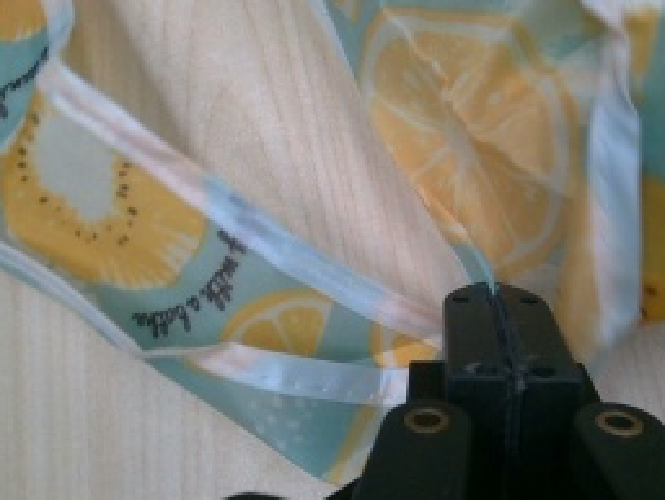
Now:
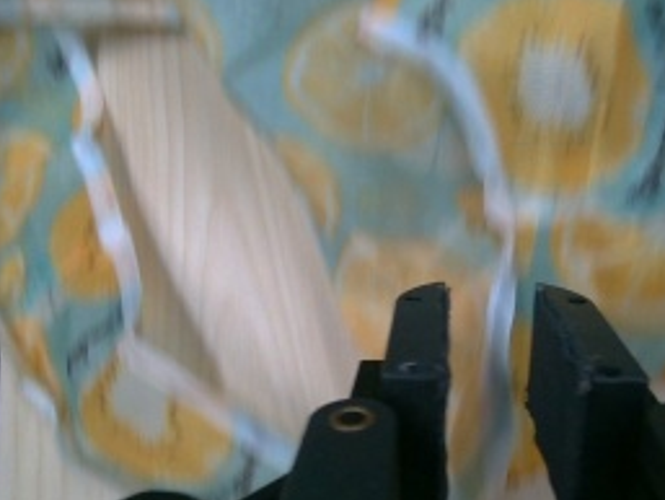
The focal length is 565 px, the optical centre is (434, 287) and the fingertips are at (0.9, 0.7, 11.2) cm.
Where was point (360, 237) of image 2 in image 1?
[394, 7]
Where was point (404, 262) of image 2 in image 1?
[458, 41]
